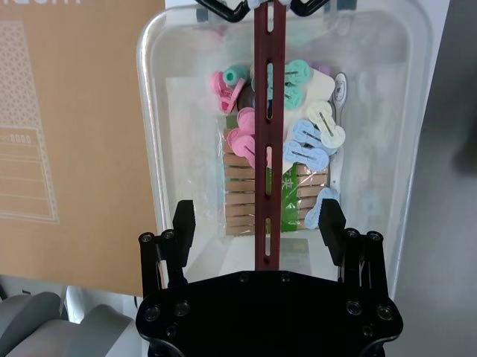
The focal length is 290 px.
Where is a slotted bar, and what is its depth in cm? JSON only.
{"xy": [269, 42], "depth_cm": 16.2}
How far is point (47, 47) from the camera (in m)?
0.42
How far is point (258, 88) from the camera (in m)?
0.17
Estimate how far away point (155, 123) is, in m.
0.22
